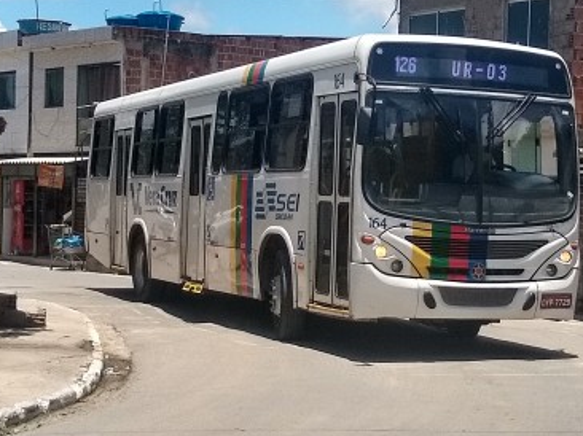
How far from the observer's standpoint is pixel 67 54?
37945mm

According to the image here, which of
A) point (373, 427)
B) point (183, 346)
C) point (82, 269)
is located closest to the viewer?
point (373, 427)

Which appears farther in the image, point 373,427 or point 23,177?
point 23,177

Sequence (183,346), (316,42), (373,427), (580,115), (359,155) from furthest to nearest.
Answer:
1. (316,42)
2. (580,115)
3. (183,346)
4. (359,155)
5. (373,427)

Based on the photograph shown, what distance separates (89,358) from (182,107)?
20.9 ft

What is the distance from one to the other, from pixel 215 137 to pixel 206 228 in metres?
1.33

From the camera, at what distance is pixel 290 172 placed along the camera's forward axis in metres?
14.6

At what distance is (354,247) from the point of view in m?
12.8

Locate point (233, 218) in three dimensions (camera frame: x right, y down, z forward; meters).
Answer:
(-0.78, 0.01, 16.40)

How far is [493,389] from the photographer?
1138 centimetres

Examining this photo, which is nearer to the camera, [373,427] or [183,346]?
[373,427]

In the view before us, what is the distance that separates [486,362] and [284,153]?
3.66 metres

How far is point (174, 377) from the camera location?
41.0 feet

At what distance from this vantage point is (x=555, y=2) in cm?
2635

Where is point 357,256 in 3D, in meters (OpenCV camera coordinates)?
(0.70, 0.41, 12.72)

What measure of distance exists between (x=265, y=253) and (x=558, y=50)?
523 inches

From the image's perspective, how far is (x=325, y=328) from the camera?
16.4 m

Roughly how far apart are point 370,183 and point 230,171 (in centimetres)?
422

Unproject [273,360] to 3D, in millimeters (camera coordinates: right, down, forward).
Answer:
(-202, 1586, 13531)

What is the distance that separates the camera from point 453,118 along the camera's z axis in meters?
12.9

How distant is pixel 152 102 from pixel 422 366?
29.1 feet

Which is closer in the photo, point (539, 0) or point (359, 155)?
point (359, 155)

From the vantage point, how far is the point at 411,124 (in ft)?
42.2
